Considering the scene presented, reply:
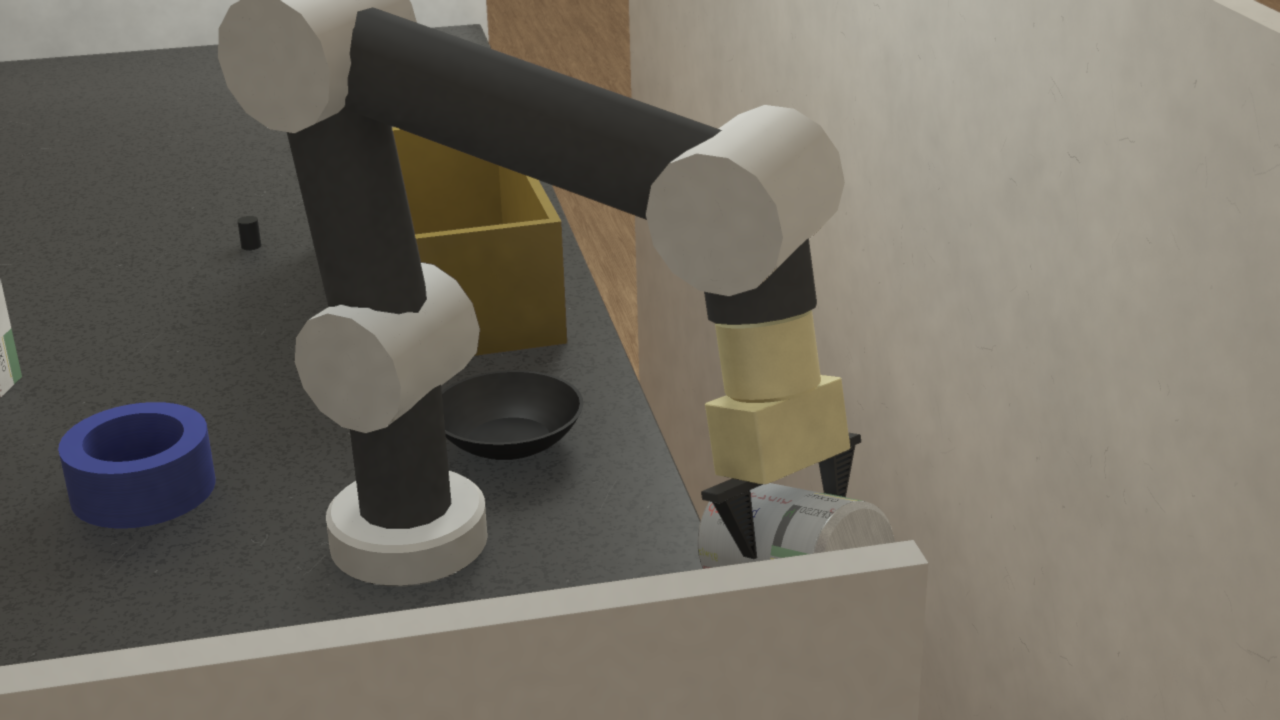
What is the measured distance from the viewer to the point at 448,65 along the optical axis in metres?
0.996

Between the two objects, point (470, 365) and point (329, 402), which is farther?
point (470, 365)

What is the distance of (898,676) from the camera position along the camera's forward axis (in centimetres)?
78.7

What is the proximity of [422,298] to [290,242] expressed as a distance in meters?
0.658

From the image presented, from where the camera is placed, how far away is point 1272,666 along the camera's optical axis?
894mm

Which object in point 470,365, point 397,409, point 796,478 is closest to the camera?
point 397,409

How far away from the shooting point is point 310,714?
2.387 ft

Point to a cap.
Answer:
(249,233)

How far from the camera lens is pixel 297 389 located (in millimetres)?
1428

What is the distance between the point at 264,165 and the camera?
1.934m

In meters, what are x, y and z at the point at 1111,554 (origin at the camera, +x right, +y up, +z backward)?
(0.309, -0.127, -1.075)

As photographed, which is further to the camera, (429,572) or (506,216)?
(506,216)

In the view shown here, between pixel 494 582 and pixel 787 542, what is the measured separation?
260mm

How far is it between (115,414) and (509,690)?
0.664 m

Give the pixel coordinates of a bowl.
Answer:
(509, 413)

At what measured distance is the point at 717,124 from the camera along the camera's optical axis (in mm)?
2029

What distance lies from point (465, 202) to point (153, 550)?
624 millimetres

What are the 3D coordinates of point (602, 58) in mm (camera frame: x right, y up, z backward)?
(-117, 941, -5120)

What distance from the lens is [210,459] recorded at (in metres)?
1.278
